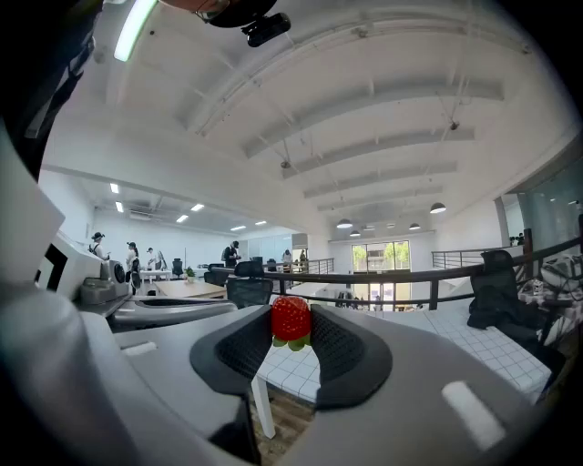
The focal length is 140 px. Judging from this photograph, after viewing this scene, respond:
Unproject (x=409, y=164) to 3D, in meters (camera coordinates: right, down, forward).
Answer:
(3.574, -2.177, 3.174)

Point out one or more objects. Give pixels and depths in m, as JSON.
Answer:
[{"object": "red strawberry", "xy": [291, 322], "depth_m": 0.090}]

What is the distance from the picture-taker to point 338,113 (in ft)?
6.066

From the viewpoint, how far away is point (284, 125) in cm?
227.8

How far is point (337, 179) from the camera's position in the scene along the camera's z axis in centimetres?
444.5

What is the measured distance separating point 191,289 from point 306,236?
481.1cm

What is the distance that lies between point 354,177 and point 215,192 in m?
4.236

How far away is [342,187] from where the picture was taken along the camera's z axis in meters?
4.576

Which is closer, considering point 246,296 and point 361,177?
point 246,296

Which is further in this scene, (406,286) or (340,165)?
(406,286)

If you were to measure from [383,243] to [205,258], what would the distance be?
8.523 meters

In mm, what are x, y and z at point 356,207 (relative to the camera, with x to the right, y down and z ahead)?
(3054, -1305, 6147)

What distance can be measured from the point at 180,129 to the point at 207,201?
139.2 cm

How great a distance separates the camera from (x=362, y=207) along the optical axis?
6.007 m

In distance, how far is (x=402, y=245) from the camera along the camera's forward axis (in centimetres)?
542.3

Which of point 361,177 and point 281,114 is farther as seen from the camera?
point 361,177

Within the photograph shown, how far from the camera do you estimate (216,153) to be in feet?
7.615

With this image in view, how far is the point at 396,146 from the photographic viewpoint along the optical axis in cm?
248.4
